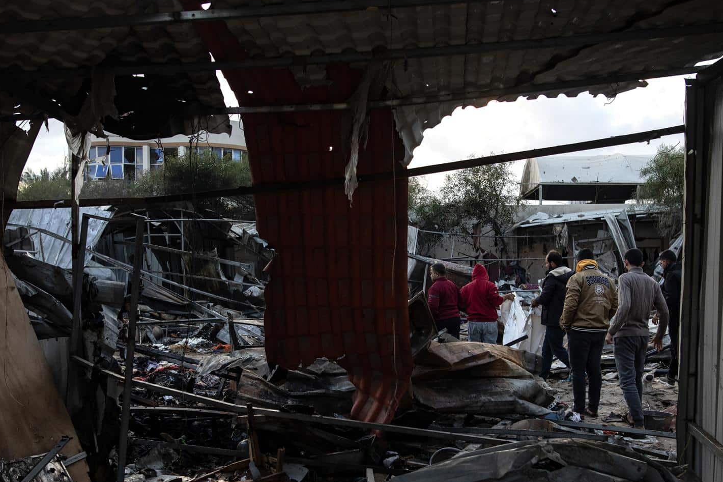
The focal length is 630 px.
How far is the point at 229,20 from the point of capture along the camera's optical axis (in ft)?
12.1

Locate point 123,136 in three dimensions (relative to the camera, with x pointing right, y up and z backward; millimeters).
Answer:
(-1983, 870, -5423)

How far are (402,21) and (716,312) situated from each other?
2.76 m

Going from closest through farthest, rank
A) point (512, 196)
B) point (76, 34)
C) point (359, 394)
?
1. point (76, 34)
2. point (359, 394)
3. point (512, 196)

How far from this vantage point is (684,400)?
4.41 meters

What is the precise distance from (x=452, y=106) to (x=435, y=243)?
70.9 ft

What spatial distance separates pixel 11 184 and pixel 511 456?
17.7 ft

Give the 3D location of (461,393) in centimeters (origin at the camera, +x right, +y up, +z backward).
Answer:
(109, -165, -675)

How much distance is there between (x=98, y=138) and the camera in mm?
5383

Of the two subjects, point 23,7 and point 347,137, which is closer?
point 23,7

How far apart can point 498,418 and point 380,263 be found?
2.43 meters

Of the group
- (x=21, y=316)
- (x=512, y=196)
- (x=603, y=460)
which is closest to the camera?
(x=603, y=460)

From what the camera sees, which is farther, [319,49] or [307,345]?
[307,345]

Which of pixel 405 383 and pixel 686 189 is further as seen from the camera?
pixel 405 383

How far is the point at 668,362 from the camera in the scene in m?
10.5

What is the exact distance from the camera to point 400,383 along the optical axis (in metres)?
5.74

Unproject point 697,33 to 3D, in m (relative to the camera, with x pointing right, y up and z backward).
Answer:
(1.91, 1.18, -3.57)

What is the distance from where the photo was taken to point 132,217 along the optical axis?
4.34 metres

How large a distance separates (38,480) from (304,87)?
3.35 m

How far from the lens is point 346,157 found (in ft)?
16.6

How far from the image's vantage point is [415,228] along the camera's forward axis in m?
22.6

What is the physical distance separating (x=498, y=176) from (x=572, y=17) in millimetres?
25076

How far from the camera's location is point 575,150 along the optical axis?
4.76 metres
